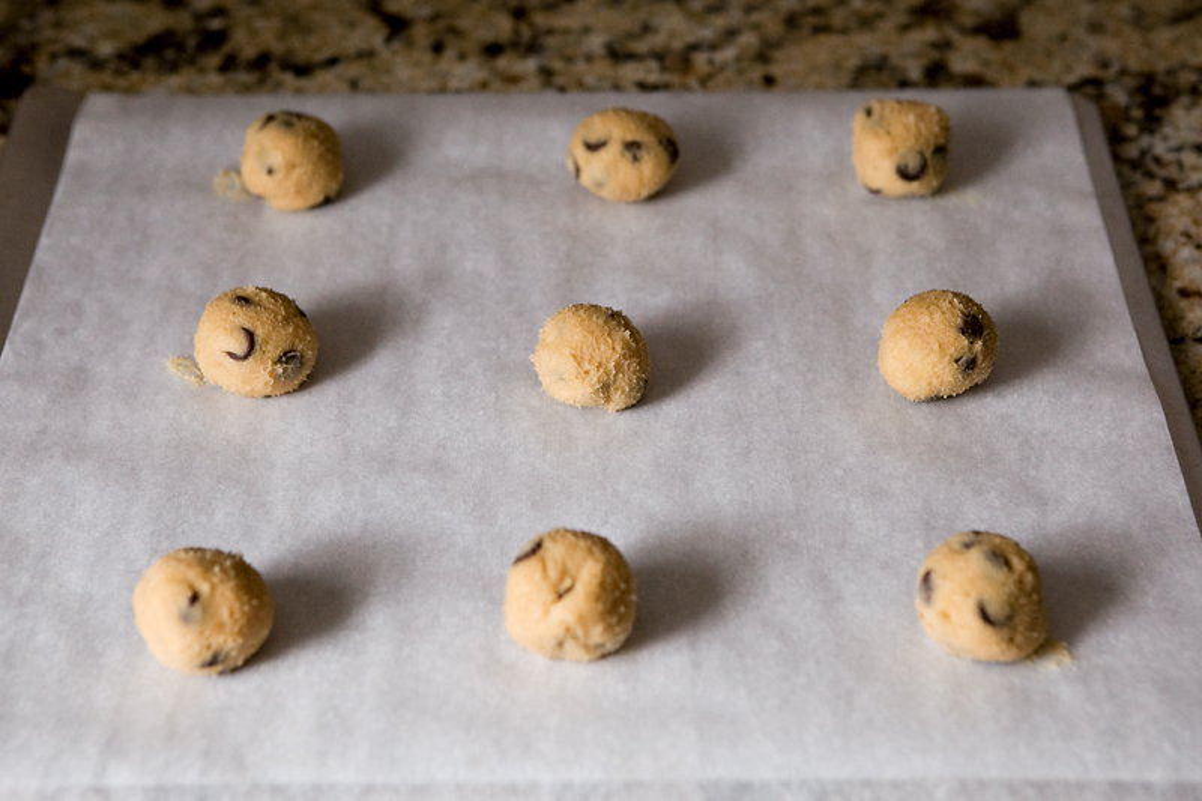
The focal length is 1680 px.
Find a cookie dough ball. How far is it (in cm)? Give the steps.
Position in the image: (203, 610)
Edges: (134, 600), (272, 619)
Size in pixels = √((272 - 134)² + (619 - 600)²) = 139 px
Real size ≈ 3.7 cm
Depth = focal length × real size / size in pixels = 1680 × 3.7 / 139 = 44.7 cm
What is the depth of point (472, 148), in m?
0.58
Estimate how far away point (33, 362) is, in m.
0.52
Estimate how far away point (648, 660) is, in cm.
45.2
